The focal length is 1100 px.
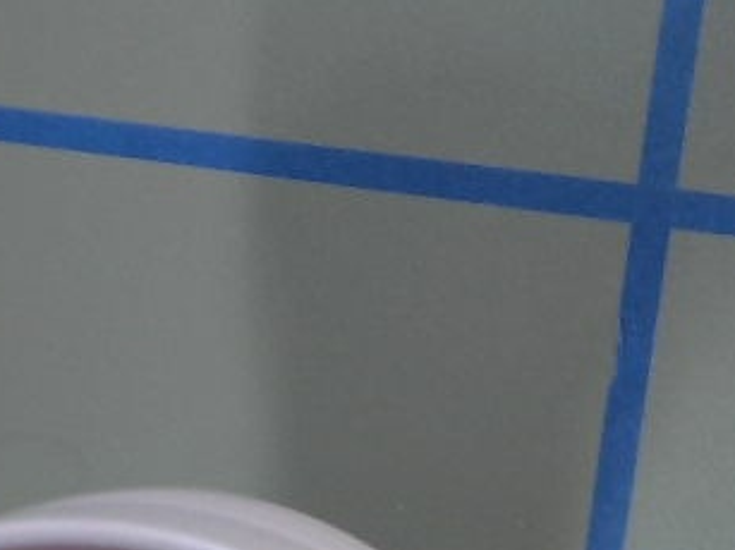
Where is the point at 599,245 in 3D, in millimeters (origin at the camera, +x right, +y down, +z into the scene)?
(60, -8, 284)

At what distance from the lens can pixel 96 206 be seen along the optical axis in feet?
1.071

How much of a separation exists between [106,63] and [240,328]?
8.5cm

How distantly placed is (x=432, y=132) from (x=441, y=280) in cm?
4.0

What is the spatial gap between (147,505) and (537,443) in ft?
0.434

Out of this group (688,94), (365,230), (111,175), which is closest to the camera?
(688,94)

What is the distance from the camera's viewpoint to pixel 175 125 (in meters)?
0.318

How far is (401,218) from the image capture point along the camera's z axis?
300 mm

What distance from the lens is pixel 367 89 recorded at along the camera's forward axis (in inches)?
11.84

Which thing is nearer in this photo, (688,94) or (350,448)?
(688,94)

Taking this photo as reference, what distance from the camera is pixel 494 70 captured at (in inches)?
11.43

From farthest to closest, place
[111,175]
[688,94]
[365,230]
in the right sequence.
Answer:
[111,175] → [365,230] → [688,94]

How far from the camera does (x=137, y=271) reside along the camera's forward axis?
1.063 ft

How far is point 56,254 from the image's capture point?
33.1cm

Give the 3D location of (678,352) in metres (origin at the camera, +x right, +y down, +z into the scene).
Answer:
(0.080, 0.020, 0.280)

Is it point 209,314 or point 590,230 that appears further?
point 209,314

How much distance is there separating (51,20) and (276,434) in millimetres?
135

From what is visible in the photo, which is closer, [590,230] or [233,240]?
[590,230]

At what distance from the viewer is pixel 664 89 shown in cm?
27.8

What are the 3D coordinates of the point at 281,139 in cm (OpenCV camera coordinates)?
(-2.3, -3.7, 30.9)

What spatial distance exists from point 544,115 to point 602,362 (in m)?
0.066

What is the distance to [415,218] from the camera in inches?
11.76

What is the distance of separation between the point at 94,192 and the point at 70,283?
28 millimetres
